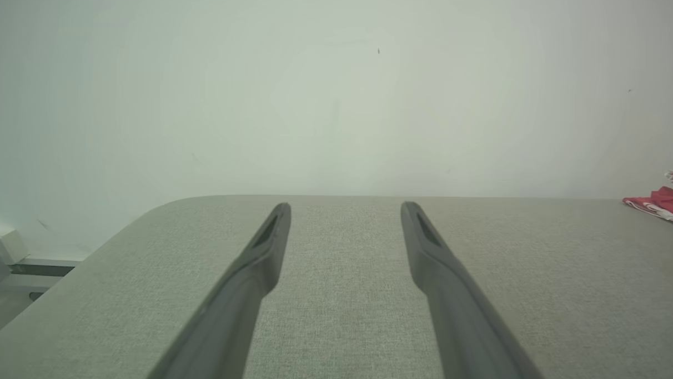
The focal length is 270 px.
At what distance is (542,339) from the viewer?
0.212 meters

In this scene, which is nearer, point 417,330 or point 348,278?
point 417,330

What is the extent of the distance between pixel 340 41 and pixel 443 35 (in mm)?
206

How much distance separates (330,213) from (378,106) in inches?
11.53

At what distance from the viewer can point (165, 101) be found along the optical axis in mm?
588

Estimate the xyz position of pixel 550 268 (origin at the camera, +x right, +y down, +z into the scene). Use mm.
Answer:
(244, 90, 288)

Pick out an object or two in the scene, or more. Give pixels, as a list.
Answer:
- white fixture (5,253)

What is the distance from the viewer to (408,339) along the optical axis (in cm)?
21.7

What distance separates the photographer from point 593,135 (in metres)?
0.596

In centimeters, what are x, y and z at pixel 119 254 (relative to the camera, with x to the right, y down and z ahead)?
(-28.4, 8.5, 34.3)

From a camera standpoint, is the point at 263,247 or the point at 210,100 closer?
the point at 263,247

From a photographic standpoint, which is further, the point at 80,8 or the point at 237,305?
the point at 80,8

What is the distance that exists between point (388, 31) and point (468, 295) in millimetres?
582

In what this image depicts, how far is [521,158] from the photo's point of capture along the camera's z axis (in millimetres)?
619

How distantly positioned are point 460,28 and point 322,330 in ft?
1.949

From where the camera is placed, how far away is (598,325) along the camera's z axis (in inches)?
8.69

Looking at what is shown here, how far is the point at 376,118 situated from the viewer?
1.947ft

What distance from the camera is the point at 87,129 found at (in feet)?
2.001
